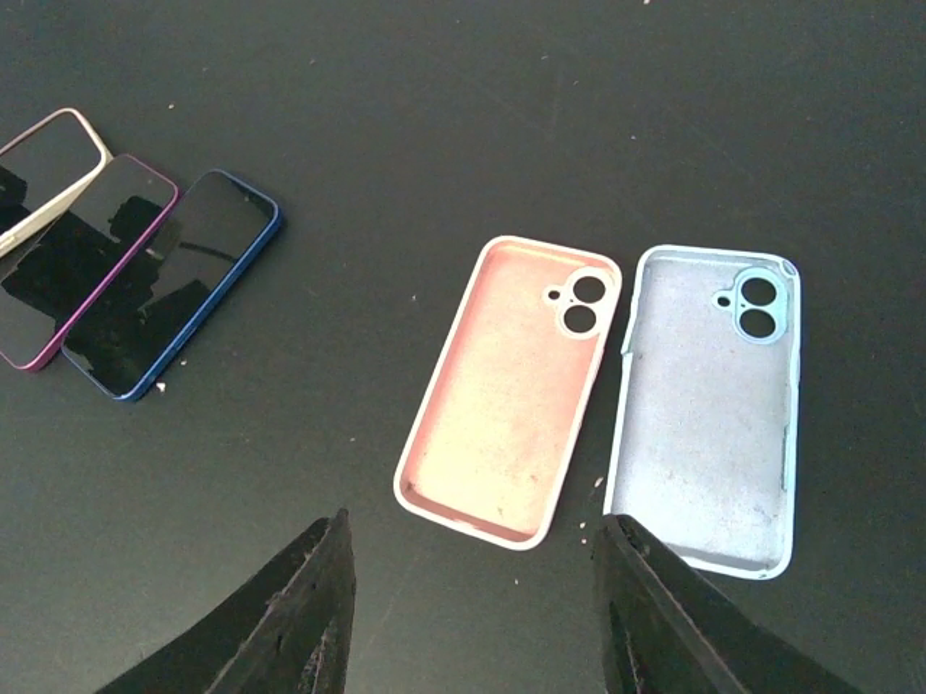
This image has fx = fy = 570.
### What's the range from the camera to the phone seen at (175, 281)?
~335 mm.

